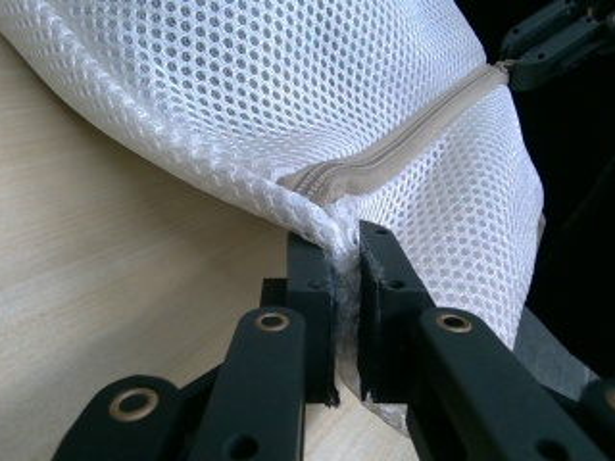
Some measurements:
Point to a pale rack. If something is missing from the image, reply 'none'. none
